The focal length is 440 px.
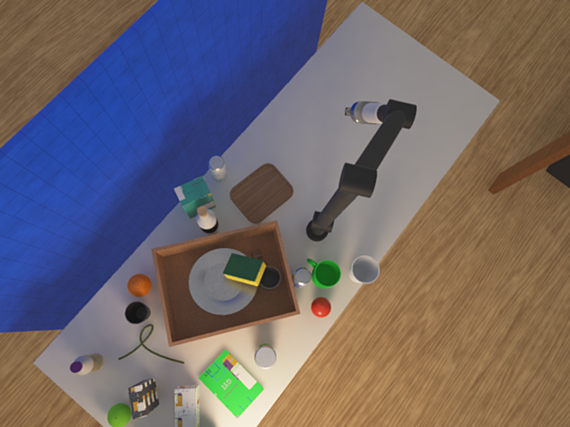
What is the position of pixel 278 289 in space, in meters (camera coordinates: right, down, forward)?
(-0.020, 0.252, 1.478)

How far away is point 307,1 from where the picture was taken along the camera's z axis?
5.683ft

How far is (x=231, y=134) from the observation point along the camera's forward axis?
203.8cm

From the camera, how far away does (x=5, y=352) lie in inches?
81.69

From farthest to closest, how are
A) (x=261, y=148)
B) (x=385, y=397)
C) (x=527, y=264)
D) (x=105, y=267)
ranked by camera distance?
1. (x=527, y=264)
2. (x=385, y=397)
3. (x=105, y=267)
4. (x=261, y=148)

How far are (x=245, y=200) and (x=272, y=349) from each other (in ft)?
1.682

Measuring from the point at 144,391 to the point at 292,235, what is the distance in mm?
658

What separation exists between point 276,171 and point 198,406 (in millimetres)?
804

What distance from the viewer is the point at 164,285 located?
1.396 meters

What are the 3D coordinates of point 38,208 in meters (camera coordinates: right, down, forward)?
(-0.637, -0.012, 1.146)

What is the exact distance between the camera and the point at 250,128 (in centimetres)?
160.9

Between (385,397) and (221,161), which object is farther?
(385,397)

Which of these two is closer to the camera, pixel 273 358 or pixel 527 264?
pixel 273 358

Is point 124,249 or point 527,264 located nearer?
point 124,249

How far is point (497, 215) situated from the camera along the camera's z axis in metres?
2.377

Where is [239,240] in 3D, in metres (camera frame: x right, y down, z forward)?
(-0.156, 0.093, 1.508)

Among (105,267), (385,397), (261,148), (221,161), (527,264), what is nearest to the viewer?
(221,161)

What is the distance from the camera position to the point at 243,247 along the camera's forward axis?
1.503 meters

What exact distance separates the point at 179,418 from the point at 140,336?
28.2 centimetres

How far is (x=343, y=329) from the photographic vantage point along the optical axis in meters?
2.191

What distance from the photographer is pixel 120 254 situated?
186.1 cm

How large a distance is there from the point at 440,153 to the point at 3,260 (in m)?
1.433

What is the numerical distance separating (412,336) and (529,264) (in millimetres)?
738
